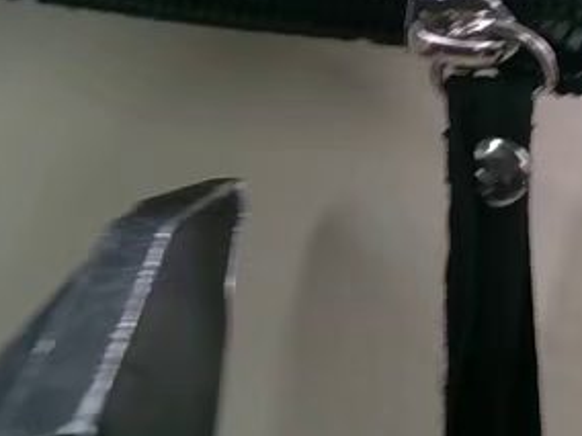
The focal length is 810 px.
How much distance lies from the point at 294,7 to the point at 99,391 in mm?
54

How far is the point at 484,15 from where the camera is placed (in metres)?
0.093

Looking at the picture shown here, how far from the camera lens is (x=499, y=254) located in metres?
0.094

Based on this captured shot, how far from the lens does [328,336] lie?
100mm

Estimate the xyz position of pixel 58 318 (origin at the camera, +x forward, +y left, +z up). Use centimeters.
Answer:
(7.1, 1.9, -0.8)

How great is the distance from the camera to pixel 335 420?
0.316 feet

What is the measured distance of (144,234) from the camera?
83mm

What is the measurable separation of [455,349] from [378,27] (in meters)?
0.040

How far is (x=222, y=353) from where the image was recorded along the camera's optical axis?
3.64 inches

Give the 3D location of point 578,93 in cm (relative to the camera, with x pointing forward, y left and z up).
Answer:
(9.8, -3.6, 1.6)

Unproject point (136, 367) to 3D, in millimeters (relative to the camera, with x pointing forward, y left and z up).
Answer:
(68, 12, -12)

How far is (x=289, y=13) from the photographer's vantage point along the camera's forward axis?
100mm

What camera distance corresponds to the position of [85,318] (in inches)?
2.76

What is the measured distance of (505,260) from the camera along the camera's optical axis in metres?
0.094
